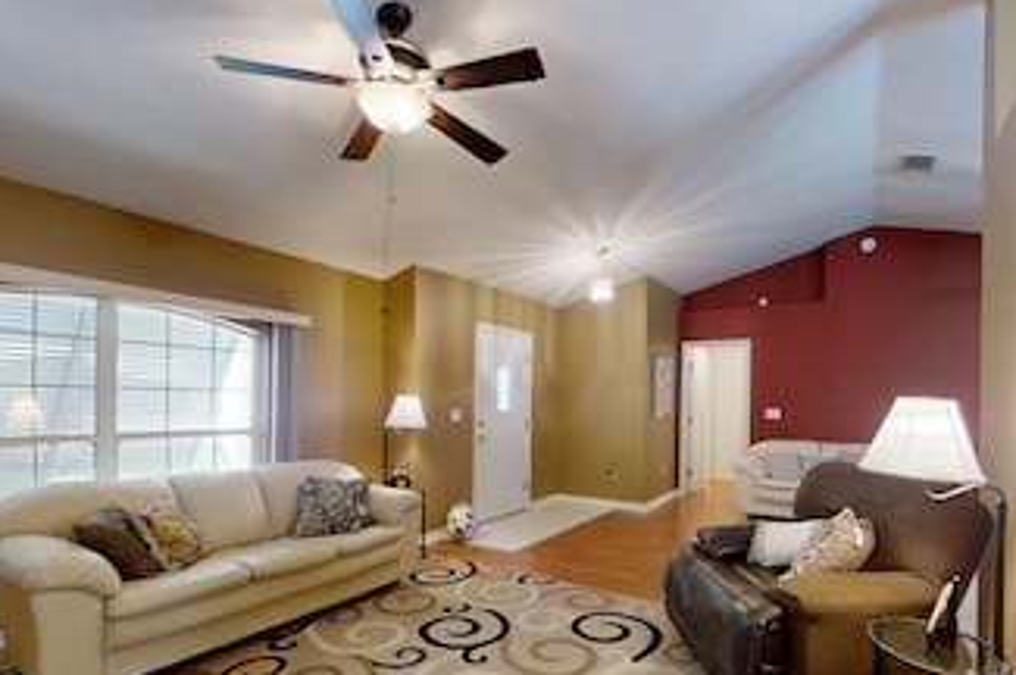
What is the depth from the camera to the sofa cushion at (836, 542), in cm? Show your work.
Opposite edges: (850, 509), (795, 576)
Real size across the view ≈ 37.3 cm
Size in the image = sqrt((850 - 795)^2 + (576 - 509)^2) = 87 px
Focal length ≈ 600 px
Distance = focal length * real size / size in the image = 600 * 37.3 / 87 = 257.2 cm
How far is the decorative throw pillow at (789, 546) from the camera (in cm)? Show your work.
Opposite edges: (753, 527), (822, 527)
Real size across the view ≈ 33.0 cm
Size in the image = 822 - 753 = 69 px
Distance = focal length * real size / size in the image = 600 * 33.0 / 69 = 287.0 cm
